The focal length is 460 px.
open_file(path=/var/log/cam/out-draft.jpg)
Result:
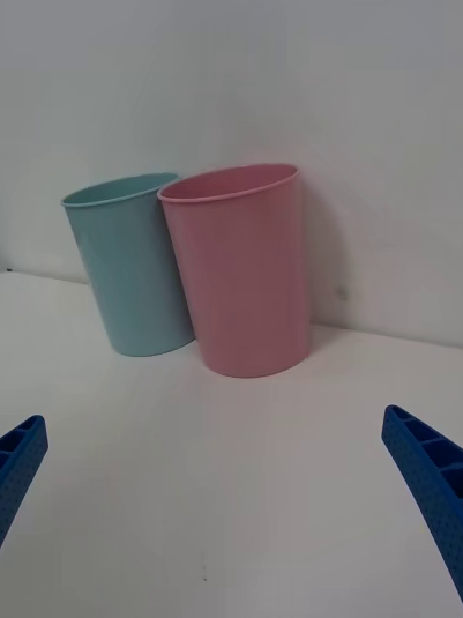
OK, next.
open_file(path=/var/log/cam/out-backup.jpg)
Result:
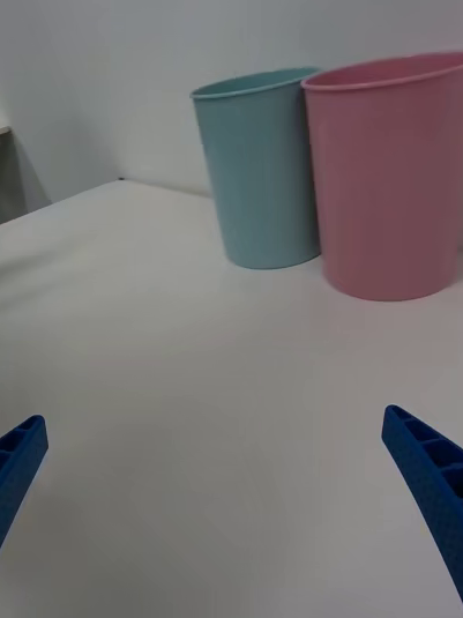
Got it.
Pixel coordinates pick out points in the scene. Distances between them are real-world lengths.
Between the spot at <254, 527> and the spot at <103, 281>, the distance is 43.7 cm.
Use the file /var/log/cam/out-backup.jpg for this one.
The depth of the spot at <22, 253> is 79.8 cm.
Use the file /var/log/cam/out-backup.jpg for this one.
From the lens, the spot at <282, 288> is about 54.9 cm away.
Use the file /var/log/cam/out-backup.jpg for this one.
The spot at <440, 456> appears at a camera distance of 12.1 cm.
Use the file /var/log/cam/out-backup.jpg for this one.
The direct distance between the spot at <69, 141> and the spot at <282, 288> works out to 97.7 cm.
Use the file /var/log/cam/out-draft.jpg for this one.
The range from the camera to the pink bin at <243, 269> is 48.0 cm.
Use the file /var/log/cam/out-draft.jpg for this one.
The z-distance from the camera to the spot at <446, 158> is 45.0 cm.
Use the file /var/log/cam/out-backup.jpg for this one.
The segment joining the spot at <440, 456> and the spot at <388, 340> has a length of 33.0 cm.
